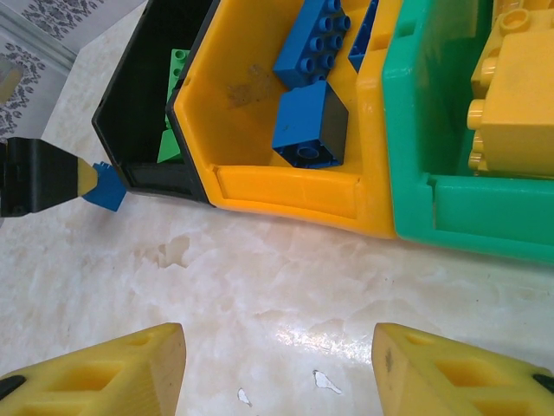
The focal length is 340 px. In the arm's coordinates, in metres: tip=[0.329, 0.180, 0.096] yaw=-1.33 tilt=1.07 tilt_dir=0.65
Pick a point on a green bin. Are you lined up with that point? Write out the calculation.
Green bin: pixel (415, 204)
Where the gripper would land, going straight down: (390, 359)
Offset right in the picture ≈ 0.035 m
Offset up in the picture ≈ 0.049 m
Picture right, in the arm's axes = (cos(yaw), sin(yaw)) = (cos(-1.33), sin(-1.33)) = (0.238, -0.971)
Picture up, in the arm's axes = (-sin(yaw), cos(yaw)) = (0.971, 0.238)
Move = offset right × picture right + offset up × picture up = 0.035 × (0.238, -0.971) + 0.049 × (0.971, 0.238) = (0.056, -0.022) m
Target = tip + move = (0.329, 0.180) + (0.056, -0.022) = (0.385, 0.158) m
Length of the move = √(0.056² + (-0.022)²) = 0.060 m
Lined up (within 0.02 m)? 0.060 ≥ 0.02, so no
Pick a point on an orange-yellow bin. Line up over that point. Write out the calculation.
Orange-yellow bin: pixel (286, 193)
Where the gripper would land, going straight down: (390, 359)
Offset right in the picture ≈ -0.027 m
Offset up in the picture ≈ 0.078 m
Picture right, in the arm's axes = (cos(yaw), sin(yaw)) = (cos(-1.33), sin(-1.33)) = (0.238, -0.971)
Picture up, in the arm's axes = (-sin(yaw), cos(yaw)) = (0.971, 0.238)
Move = offset right × picture right + offset up × picture up = -0.027 × (0.238, -0.971) + 0.078 × (0.971, 0.238) = (0.069, 0.045) m
Target = tip + move = (0.329, 0.180) + (0.069, 0.045) = (0.398, 0.225) m
Length of the move = √(0.069² + 0.045²) = 0.082 m
Lined up before the move (within 0.02 m)? 0.082 ≥ 0.02, so no
